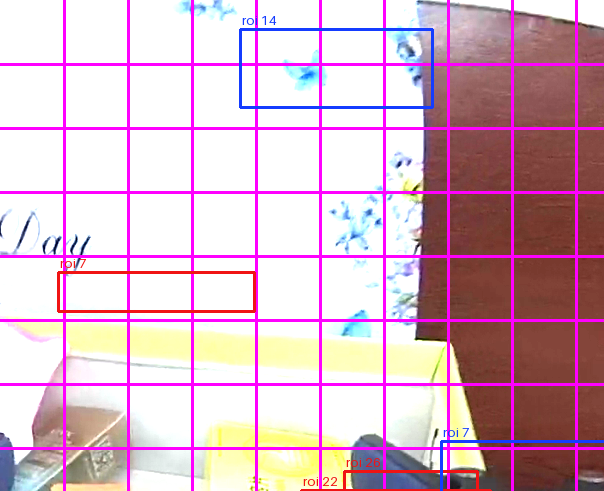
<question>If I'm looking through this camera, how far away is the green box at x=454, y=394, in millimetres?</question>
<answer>208</answer>
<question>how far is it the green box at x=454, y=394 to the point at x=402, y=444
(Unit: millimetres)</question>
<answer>56</answer>
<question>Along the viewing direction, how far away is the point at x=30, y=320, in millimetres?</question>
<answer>258</answer>
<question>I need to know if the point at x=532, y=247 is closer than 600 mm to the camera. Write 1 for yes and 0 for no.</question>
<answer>1</answer>
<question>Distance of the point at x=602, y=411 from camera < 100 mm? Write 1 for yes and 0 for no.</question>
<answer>0</answer>
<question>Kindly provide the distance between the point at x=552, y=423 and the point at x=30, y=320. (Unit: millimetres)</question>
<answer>270</answer>
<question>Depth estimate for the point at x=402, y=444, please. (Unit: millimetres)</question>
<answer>251</answer>
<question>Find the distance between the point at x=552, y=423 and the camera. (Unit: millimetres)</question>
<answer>260</answer>
